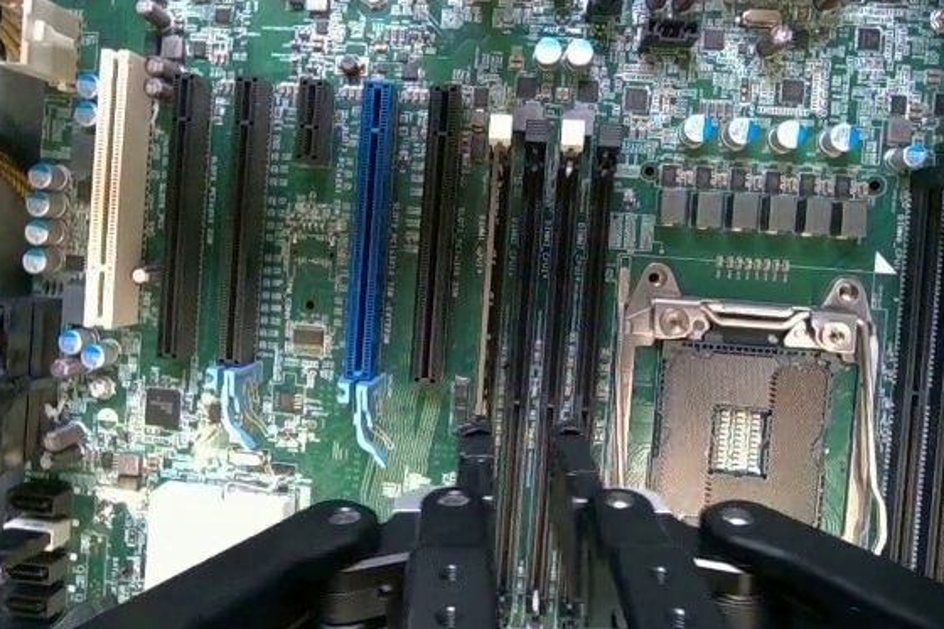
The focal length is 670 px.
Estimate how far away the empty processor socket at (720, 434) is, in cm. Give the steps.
Actual span ≈ 4.8 cm
Edges: (658, 430), (821, 442)
Span in the image = √((821 − 658)² + (442 − 430)²) = 163 px
Distance = focal length × actual span / span in the image = 670 × 4.8 / 163 = 19.7 cm
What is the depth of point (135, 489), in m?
0.217
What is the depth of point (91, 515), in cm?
22.1
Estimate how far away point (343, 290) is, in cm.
21.3
